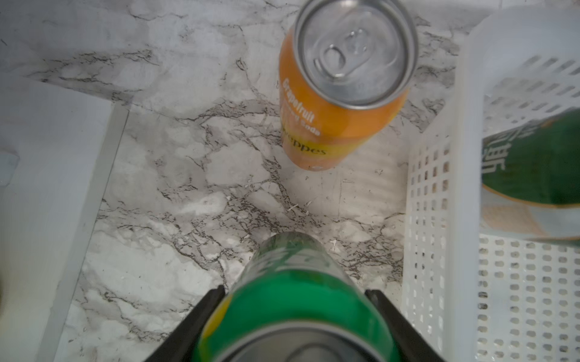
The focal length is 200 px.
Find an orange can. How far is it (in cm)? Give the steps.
Position in the image: (349, 46)
Edge pixels: (279, 85), (407, 85)
Apparent size = 407 − 279 = 128 px
Actual size ≈ 5.6 cm
Distance from the camera = focal length × actual size ÷ apparent size = 200 × 5.6 ÷ 128 = 8.8 cm
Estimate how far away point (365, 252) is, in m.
0.191
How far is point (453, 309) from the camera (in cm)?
8.7
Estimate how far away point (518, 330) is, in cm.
18.9
